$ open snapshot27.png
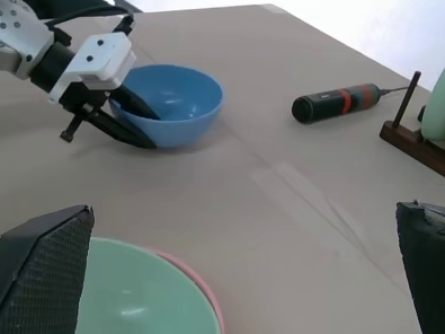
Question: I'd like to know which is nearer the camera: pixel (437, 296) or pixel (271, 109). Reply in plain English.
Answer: pixel (437, 296)

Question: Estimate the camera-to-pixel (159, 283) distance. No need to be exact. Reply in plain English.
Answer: 30 cm.

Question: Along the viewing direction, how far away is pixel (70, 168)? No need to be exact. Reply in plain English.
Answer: About 43 cm.

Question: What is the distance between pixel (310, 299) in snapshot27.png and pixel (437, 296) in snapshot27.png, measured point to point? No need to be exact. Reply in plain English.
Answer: Roughly 29 cm.

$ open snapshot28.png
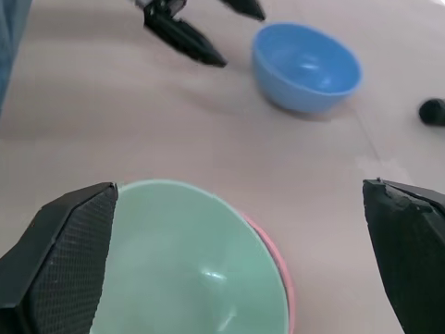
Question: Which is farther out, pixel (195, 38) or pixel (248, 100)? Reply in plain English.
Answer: My answer is pixel (248, 100).

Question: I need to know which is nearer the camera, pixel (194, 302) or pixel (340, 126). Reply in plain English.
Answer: Looks like pixel (194, 302).

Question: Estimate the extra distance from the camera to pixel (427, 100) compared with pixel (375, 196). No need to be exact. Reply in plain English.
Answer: Just about 37 cm.

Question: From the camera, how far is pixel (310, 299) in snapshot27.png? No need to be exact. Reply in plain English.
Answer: Roughly 36 cm from the viewpoint.

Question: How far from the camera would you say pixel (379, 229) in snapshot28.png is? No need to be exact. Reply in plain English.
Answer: It's about 9 cm away.

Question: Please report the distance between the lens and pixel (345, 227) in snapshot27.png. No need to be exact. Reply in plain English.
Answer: Close to 44 cm.

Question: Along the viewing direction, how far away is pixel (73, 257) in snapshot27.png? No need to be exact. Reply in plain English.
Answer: 9 cm, roughly.

